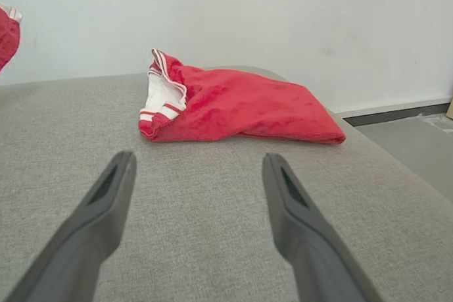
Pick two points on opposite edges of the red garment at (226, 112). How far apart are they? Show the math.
Physical size ~ 21.6 cm
Endpoints: (148, 93), (343, 141)
Size in the image = sqrt((343 - 148)**2 + (141 - 93)**2) = 201 px
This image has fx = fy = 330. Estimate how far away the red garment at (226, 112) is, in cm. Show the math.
Depth = focal length * physical size / size in the image = 330 * 21.6 / 201 = 35.5 cm
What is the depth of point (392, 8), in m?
0.896
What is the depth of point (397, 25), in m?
0.930
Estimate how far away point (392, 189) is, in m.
0.291
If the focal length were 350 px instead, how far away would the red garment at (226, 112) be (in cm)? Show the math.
Depth = focal length * physical size / size in the image = 350 * 21.6 / 201 = 37.6 cm
